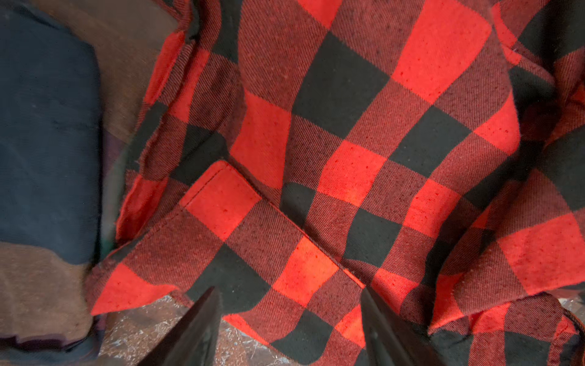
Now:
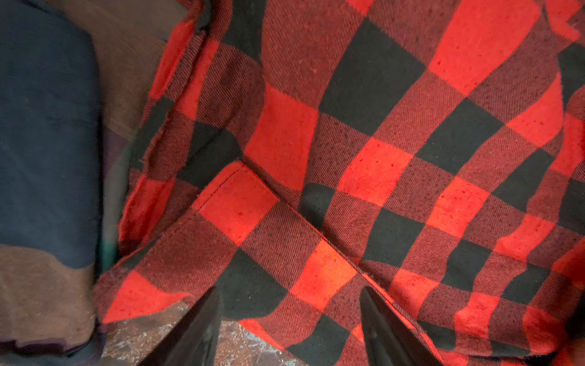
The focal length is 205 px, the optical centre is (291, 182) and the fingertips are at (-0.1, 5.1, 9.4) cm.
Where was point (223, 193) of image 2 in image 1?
[209, 191]
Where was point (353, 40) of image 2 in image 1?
[319, 50]
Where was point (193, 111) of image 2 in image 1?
[185, 114]
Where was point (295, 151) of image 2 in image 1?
[273, 151]
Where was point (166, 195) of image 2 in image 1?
[160, 193]
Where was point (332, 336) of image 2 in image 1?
[315, 331]
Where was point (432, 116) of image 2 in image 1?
[401, 122]
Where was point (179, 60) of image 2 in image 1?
[171, 67]
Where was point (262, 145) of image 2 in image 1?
[244, 146]
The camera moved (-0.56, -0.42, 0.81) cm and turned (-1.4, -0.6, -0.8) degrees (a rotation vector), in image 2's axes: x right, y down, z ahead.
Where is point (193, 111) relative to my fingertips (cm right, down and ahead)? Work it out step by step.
Same point in image 1: (185, 114)
Lens distortion: small
Corrected for the turn = (185, 114) rotated by (1.4, 0.6, 0.8) degrees = (188, 107)
Shift in x = 188 − 193 = -5 px, too small to triangulate
Depth by eye ≈ 10.7 cm
Right of the camera ≈ -5.1 cm
Down from the camera ≈ -3.5 cm
From the fingertips = (right, down, depth) − fingertips = (-5.1, -3.5, 10.7) − (-0.1, 5.1, 9.4) = (-5.0, -8.6, 1.3) cm
Between the fingers? no
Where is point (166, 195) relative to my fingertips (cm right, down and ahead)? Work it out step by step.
Same point in image 1: (160, 193)
Lens distortion: small
Corrected for the turn = (160, 193) rotated by (1.4, 0.6, 0.8) degrees = (163, 186)
Shift in y = 186 − 195 = -9 px, too small to triangulate
Depth by eye ≈ 11.8 cm
Right of the camera = (x − centre x) × depth / focal length = (166 − 291) × 11.8 / 205 = -7.2 cm
Down from the camera = (y − centre y) × depth / focal length = (195 − 182) × 11.8 / 205 = 0.7 cm
From the fingertips = (right, down, depth) − fingertips = (-7.2, 0.7, 11.8) − (-0.1, 5.1, 9.4) = (-7.1, -4.4, 2.4) cm
Between the fingers? no
